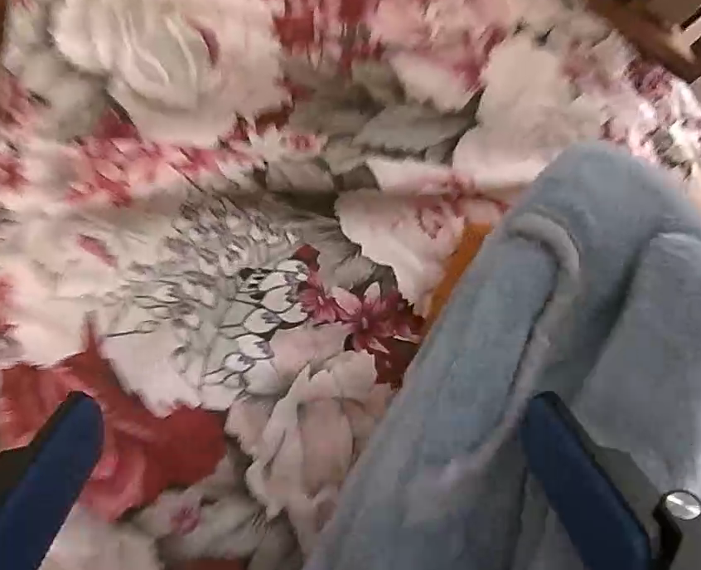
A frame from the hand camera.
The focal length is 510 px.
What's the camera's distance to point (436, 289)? 21.6 cm.
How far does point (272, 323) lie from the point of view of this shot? 18.0 cm.
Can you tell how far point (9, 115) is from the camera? 17.9 cm.
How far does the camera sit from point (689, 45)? 43.6 cm.
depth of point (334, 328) 19.1 cm.
